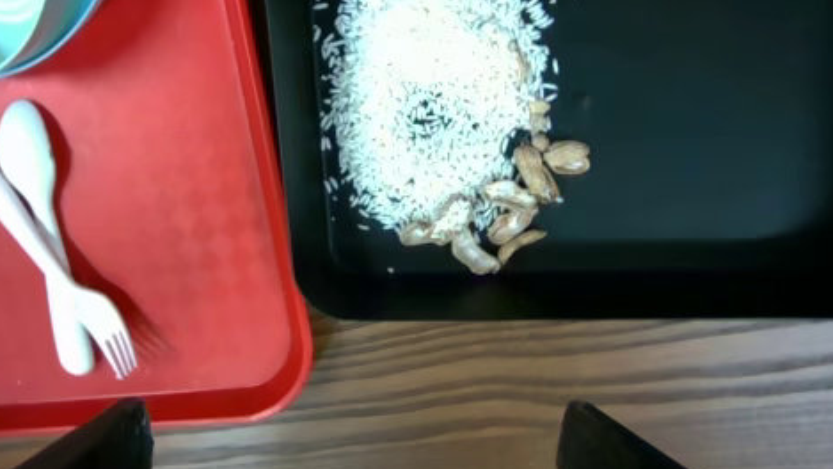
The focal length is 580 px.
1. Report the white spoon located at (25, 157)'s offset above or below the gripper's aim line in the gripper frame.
down: 1.1 inches
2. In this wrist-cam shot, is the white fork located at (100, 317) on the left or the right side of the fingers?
left
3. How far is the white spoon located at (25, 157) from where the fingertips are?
11.2 inches
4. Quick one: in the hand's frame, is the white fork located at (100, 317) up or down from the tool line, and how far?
down: 4.5 inches
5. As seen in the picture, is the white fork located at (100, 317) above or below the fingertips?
above
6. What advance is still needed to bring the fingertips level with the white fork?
7.7 inches
